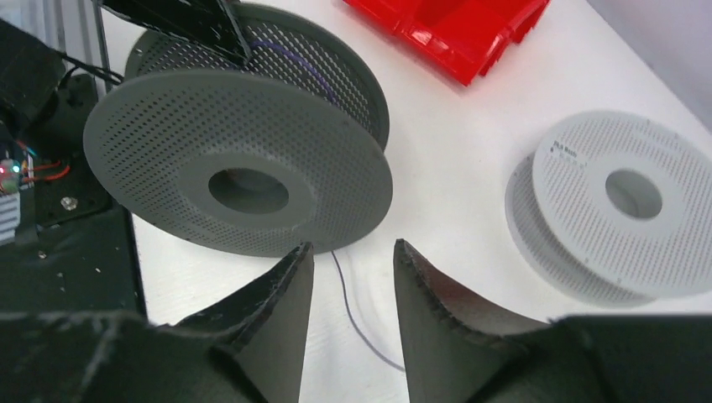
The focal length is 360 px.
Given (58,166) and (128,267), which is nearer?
(128,267)

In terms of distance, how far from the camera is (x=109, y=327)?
33 millimetres

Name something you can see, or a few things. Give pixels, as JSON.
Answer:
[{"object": "cable", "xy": [344, 290]}]

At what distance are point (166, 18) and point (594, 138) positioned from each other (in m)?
0.39

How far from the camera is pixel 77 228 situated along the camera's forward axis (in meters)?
0.37

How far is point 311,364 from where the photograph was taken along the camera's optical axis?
1.082 feet

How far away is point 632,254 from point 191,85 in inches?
14.53

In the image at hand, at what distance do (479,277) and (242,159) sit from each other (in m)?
0.27

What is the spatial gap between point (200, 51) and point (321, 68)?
7.6 cm

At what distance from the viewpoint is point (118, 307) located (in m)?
0.34

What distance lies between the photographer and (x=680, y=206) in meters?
0.34

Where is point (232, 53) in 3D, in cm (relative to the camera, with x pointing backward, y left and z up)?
(-21.8, 7.5, 9.1)

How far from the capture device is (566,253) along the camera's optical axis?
385 mm

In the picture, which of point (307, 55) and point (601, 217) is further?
point (601, 217)

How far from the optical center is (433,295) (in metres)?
0.09

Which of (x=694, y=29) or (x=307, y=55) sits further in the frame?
(x=694, y=29)

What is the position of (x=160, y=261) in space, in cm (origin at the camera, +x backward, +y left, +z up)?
(-36.3, 19.7, -5.7)

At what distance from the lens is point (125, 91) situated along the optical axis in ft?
0.58
